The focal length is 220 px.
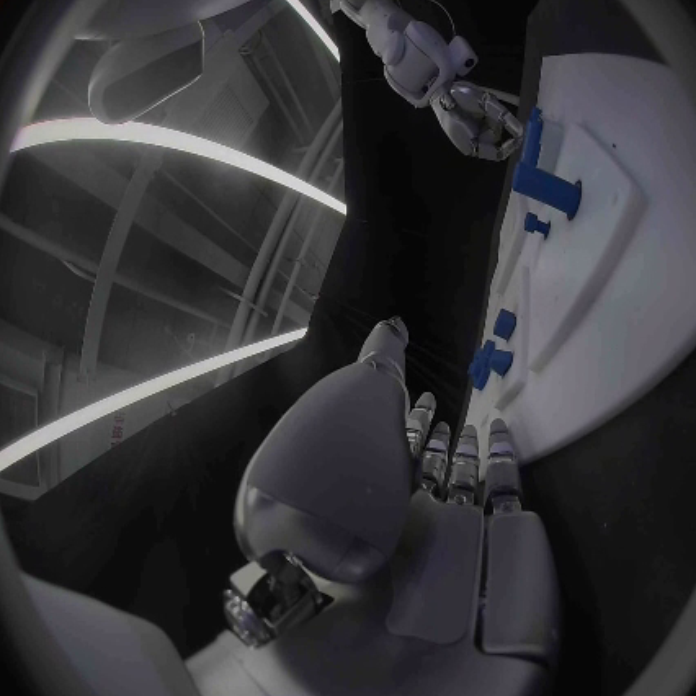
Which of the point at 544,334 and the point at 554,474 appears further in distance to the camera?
the point at 544,334

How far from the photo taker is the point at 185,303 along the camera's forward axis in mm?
1888

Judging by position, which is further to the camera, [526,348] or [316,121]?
[316,121]

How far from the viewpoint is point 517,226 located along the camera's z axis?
0.173m

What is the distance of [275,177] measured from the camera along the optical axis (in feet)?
5.030

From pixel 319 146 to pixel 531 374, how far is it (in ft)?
10.084

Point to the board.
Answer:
(657, 174)

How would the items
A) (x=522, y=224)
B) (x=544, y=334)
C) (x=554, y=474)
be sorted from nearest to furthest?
1. (x=554, y=474)
2. (x=544, y=334)
3. (x=522, y=224)

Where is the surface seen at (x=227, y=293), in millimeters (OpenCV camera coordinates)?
(-1331, -482, 2243)

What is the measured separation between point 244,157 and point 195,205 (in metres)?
0.739

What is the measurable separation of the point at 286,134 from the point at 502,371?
3.123 m

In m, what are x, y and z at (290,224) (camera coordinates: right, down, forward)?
(-0.664, -1.105, 2.318)

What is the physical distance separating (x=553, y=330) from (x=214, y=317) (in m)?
2.710

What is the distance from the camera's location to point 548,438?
6.6cm

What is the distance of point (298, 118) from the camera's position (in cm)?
222.6

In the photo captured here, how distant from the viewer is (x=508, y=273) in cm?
20.4

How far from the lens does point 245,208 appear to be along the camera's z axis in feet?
6.822

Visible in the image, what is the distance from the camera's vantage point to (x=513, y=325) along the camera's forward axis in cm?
13.8
